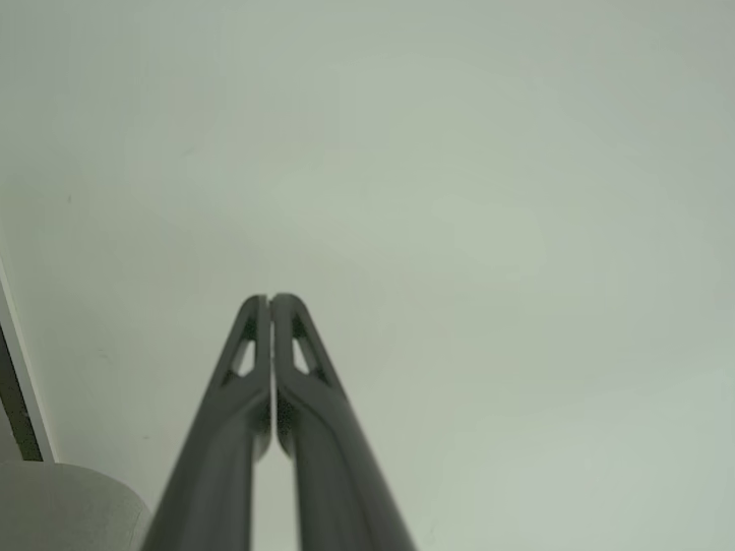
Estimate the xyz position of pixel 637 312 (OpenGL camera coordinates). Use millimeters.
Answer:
(413, -58, -863)

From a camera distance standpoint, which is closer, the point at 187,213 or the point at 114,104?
the point at 114,104

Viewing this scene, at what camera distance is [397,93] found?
640 millimetres

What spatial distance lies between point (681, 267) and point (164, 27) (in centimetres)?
80.5

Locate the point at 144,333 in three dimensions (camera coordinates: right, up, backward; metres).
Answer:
(-0.359, -0.097, -0.756)

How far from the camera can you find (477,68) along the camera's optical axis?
0.64 meters

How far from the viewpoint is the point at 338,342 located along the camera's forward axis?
2.675 ft

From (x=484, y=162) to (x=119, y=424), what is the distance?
0.76m

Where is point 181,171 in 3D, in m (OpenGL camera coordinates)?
(-0.250, 0.143, -0.639)

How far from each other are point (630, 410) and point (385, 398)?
1.413ft

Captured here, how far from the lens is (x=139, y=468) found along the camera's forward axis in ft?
2.98

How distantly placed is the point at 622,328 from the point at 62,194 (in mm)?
881

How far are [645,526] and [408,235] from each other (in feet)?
2.87

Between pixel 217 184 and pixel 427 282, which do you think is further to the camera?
pixel 427 282

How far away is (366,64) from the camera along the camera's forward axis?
61.7cm

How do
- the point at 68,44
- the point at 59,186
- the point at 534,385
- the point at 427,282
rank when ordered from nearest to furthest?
1. the point at 68,44
2. the point at 59,186
3. the point at 427,282
4. the point at 534,385

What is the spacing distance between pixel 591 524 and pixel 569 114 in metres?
0.87

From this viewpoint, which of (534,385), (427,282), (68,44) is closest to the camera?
(68,44)

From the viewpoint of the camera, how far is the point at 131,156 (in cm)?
61.7

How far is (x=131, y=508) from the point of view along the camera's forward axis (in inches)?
25.02

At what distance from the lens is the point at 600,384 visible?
3.045 ft

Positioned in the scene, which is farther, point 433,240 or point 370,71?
point 433,240

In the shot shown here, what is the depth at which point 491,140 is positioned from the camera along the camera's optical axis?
2.268 feet
